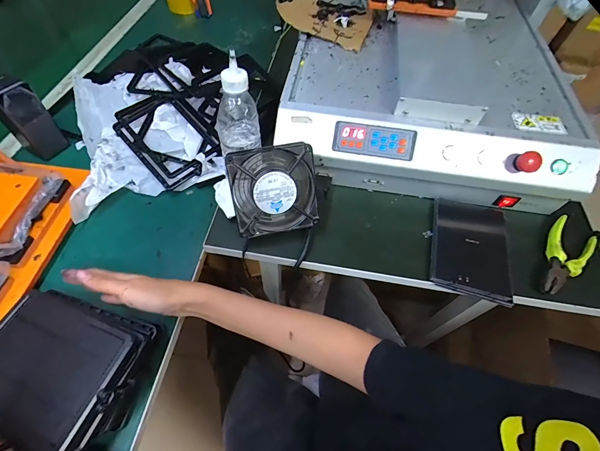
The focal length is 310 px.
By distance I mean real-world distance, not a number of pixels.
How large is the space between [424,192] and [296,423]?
1.354ft

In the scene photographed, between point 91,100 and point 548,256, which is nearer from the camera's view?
point 548,256

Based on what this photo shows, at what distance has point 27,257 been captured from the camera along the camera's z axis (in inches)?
16.73

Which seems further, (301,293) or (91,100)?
(301,293)

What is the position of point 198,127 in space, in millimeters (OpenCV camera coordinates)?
(-187, -179, 558)

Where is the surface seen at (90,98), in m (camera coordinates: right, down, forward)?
(-0.409, -0.247, 0.589)

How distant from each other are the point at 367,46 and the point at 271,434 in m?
0.664

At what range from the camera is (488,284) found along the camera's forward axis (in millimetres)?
595

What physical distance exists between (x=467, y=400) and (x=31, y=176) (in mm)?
612

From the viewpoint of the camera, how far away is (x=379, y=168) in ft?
1.532

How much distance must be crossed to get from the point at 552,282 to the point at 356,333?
279 mm

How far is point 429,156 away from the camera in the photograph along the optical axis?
1.466ft

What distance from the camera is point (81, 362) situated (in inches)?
12.66

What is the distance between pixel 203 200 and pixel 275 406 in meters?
0.373

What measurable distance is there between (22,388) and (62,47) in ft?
4.064

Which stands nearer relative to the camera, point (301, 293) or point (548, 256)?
point (548, 256)

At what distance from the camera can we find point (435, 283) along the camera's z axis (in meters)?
0.434

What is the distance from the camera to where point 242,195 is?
464 millimetres

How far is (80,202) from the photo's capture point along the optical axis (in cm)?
46.8

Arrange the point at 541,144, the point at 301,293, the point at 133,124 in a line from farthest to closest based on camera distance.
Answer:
the point at 301,293
the point at 133,124
the point at 541,144

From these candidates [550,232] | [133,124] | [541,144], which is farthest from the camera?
[133,124]

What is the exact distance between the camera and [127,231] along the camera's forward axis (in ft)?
1.574

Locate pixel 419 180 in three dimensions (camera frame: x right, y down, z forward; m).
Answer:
(0.185, -0.069, 0.478)
